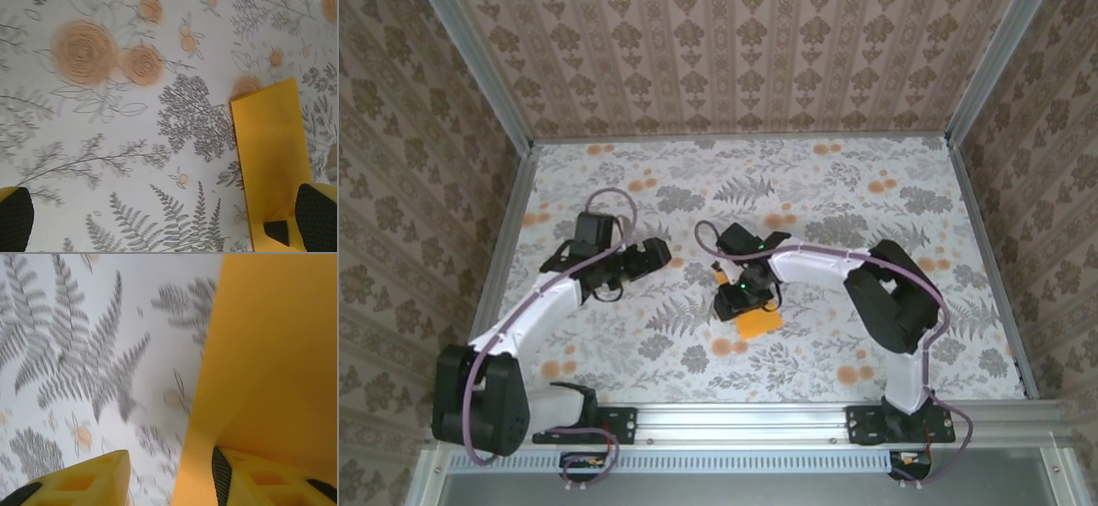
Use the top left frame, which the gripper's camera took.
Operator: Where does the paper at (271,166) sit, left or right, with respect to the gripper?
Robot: Right.
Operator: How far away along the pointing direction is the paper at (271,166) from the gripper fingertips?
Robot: 13.4 cm.
